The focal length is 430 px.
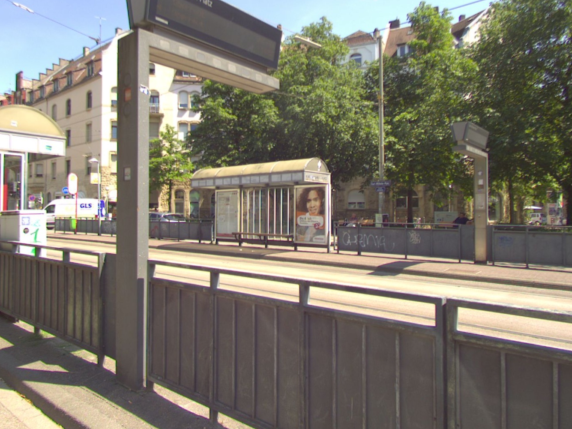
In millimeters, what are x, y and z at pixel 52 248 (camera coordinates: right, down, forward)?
(-2318, 326, 4096)

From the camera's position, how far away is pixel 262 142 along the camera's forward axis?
26.7m

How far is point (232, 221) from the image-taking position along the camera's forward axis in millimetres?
16100

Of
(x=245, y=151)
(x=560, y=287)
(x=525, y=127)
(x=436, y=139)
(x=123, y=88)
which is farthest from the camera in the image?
(x=245, y=151)

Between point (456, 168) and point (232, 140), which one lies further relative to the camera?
point (232, 140)

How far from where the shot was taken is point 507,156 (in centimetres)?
2116

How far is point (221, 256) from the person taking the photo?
13736 millimetres

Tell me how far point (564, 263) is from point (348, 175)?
1968 cm

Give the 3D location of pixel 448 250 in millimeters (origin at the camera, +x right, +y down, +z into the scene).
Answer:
(4164, 892, 11436)

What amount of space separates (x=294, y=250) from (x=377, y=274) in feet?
16.8

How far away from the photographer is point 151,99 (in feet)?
10.5

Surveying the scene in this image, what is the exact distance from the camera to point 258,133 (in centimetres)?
3136

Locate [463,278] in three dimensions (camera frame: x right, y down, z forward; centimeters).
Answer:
(368, 129, 926)

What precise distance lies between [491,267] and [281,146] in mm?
20350

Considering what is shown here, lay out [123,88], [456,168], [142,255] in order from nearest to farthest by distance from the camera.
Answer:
[123,88], [142,255], [456,168]

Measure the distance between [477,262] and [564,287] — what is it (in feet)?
9.55

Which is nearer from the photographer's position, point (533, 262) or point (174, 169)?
point (533, 262)

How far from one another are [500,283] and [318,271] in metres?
3.85

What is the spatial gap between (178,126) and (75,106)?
1232 centimetres

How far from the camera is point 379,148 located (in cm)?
2404

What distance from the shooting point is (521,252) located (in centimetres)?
1041

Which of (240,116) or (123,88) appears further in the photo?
(240,116)

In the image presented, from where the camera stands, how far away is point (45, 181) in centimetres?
5070
